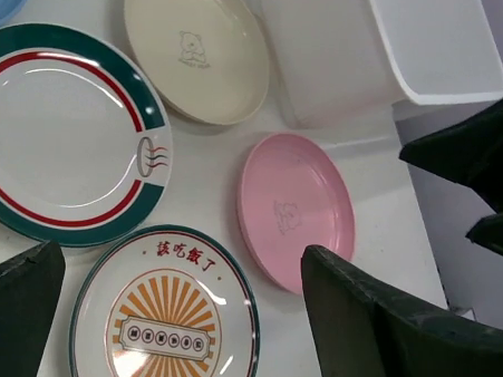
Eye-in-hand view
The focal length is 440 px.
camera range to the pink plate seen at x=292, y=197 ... 54 centimetres
